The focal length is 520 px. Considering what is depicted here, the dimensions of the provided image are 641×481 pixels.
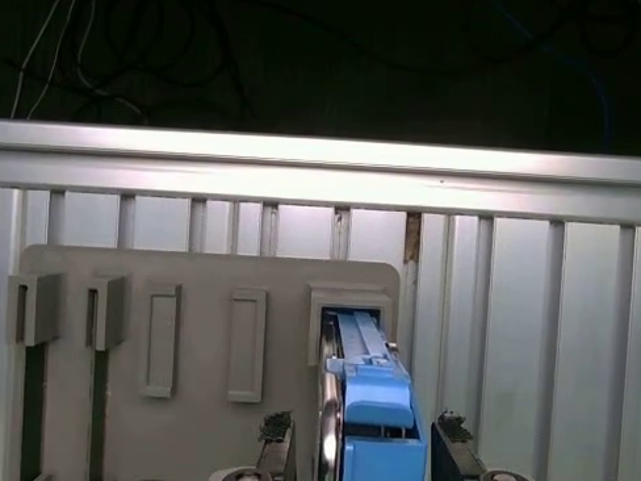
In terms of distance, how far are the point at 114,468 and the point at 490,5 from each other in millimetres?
1135

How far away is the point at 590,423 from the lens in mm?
291

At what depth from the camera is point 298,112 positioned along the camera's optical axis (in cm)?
111.9

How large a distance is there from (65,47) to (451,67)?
2.782 ft

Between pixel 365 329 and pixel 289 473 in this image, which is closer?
pixel 289 473

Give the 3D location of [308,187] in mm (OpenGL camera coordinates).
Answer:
(-7, 30, -289)

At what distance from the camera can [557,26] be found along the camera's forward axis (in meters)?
1.100

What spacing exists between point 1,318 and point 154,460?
0.382 ft

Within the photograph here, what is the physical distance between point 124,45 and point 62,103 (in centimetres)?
18.7

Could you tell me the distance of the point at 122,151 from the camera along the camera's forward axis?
0.943ft

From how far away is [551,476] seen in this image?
29.2 cm

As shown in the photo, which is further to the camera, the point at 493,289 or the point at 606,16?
the point at 606,16

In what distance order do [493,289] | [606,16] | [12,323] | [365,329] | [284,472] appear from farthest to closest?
1. [606,16]
2. [493,289]
3. [12,323]
4. [365,329]
5. [284,472]

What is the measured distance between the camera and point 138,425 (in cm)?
28.4

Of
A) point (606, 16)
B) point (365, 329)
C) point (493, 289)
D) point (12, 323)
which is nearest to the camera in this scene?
point (365, 329)

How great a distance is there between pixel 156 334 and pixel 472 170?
0.192 m

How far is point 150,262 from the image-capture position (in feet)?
0.920

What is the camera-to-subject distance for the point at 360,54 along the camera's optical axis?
3.639ft

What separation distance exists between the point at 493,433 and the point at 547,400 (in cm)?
3.5

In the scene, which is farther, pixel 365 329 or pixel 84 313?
pixel 84 313

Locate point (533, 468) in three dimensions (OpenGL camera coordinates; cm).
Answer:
(12.0, -12.8, -29.2)

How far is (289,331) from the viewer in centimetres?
28.1

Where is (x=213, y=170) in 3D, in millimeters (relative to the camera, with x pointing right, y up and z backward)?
(-60, 39, -289)
